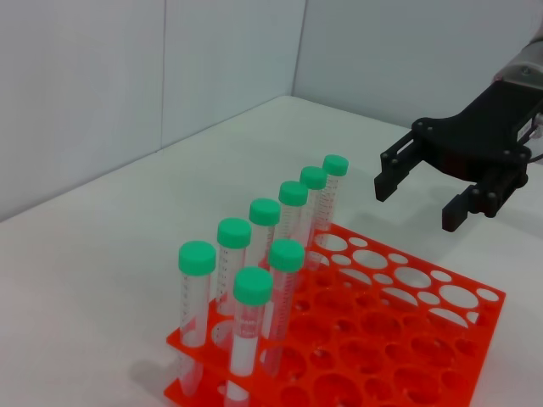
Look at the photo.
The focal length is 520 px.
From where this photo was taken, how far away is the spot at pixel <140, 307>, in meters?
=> 0.413 metres
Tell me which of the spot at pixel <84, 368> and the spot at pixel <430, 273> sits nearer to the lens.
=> the spot at pixel <84, 368>
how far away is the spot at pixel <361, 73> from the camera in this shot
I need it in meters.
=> 0.941 metres
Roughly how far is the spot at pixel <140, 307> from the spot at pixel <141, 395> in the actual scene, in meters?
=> 0.088 metres
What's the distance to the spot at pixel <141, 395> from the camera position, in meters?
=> 0.339 metres
